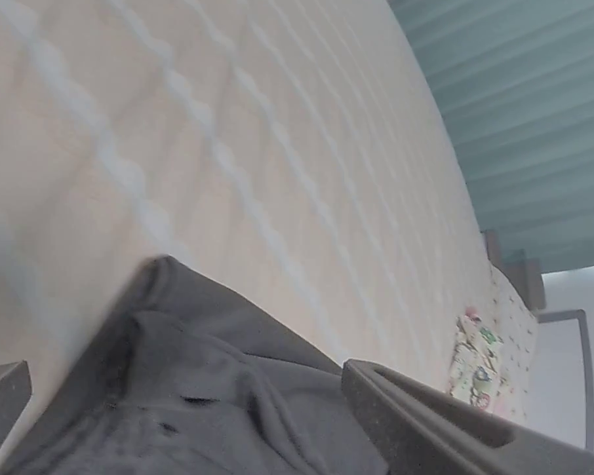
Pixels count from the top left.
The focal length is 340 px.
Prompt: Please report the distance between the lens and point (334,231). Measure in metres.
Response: Roughly 0.352 metres.

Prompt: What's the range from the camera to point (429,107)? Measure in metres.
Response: Point (429,107) sits about 1.049 metres away.

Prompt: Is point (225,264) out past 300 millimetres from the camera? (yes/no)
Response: No

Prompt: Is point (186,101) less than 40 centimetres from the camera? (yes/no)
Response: Yes

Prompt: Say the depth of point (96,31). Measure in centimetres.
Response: The camera is 15.8 centimetres from point (96,31).

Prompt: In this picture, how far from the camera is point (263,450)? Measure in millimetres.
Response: 215 millimetres.

